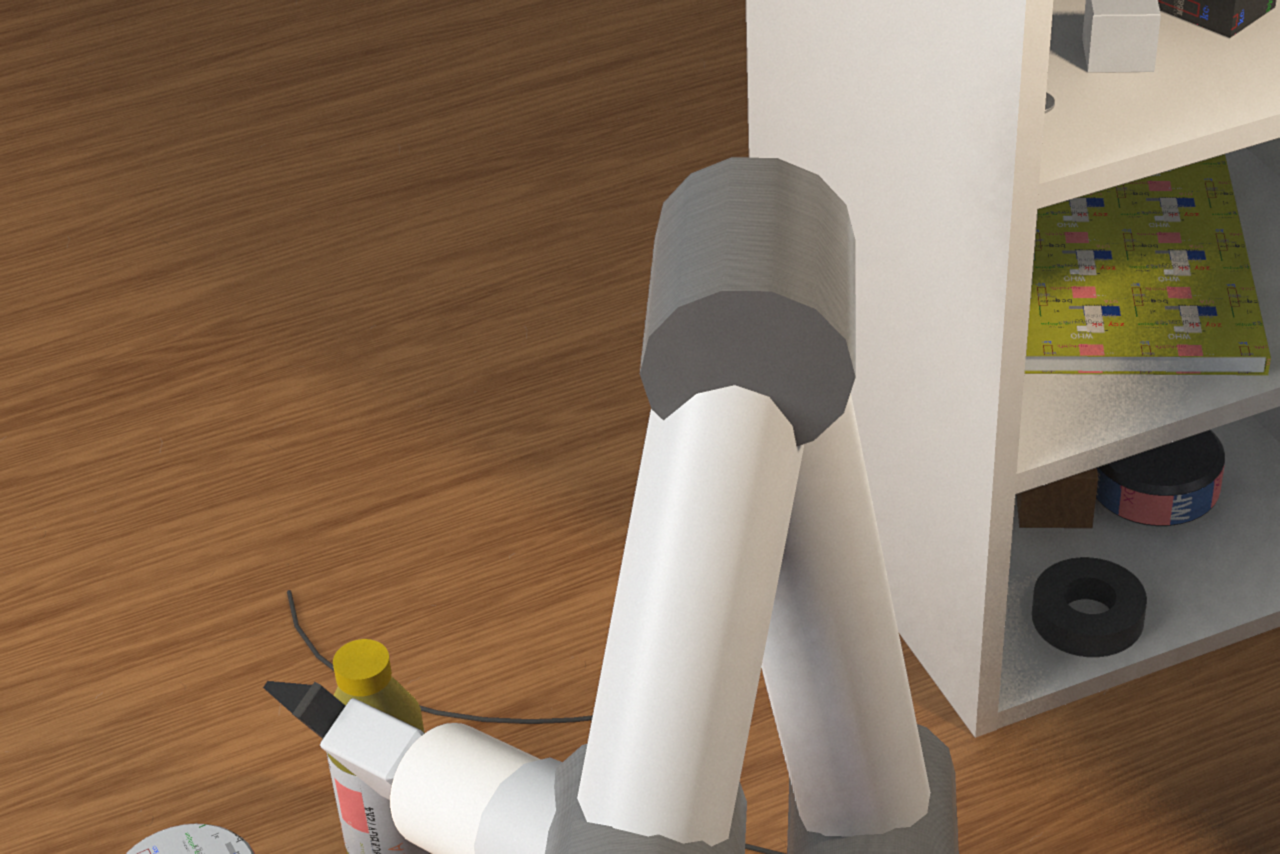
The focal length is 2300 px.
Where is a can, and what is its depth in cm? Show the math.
Pixel: (1165, 481)
Endpoints: (1104, 506), (1223, 468)
Apparent size = sqrt((1223 - 1104)^2 + (506 - 468)^2) = 125 px
Actual size ≈ 7.9 cm
Depth = focal length * actual size / apparent size = 2300 * 7.9 / 125 = 145.4 cm
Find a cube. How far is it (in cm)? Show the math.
Pixel: (1121, 35)
Endpoints: (1082, 36), (1157, 36)
Apparent size = 1157 - 1082 = 75 px
Actual size ≈ 3.8 cm
Depth = focal length * actual size / apparent size = 2300 * 3.8 / 75 = 116.5 cm
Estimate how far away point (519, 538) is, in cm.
152.8
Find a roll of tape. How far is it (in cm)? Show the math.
Pixel: (1086, 627)
Endpoints: (1033, 602), (1145, 612)
Apparent size = sqrt((1145 - 1033)^2 + (612 - 602)^2) = 112 px
Actual size ≈ 6.7 cm
Depth = focal length * actual size / apparent size = 2300 * 6.7 / 112 = 137.6 cm
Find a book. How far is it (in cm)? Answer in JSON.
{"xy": [1146, 281], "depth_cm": 135.2}
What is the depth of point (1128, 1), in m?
1.19
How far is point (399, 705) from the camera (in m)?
1.24
